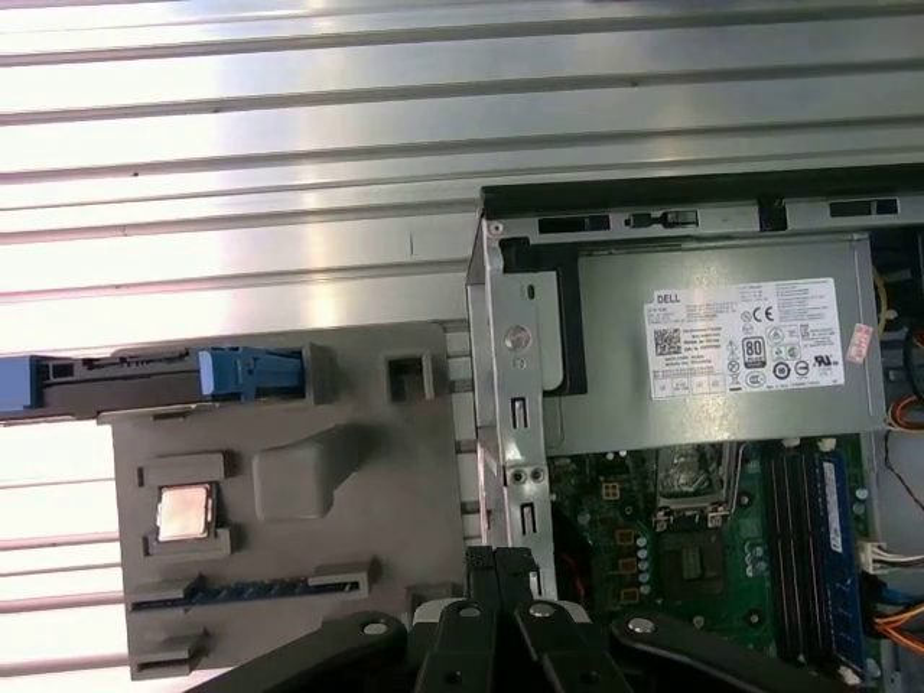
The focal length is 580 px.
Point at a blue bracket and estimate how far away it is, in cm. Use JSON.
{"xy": [246, 374], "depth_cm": 23.9}
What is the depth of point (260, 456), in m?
0.231
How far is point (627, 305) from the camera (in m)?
0.222
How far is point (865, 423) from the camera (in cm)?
22.2
